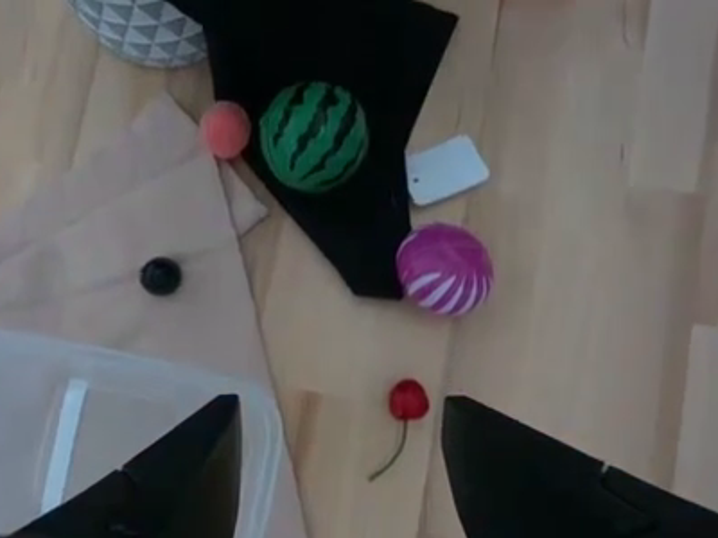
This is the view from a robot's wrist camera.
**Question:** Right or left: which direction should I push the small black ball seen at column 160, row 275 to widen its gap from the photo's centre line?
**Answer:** left

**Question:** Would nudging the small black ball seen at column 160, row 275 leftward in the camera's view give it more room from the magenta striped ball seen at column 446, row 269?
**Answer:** yes

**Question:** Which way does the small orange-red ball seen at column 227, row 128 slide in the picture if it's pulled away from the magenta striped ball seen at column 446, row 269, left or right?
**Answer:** left

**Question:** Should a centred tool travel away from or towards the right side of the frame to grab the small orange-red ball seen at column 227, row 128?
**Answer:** away from

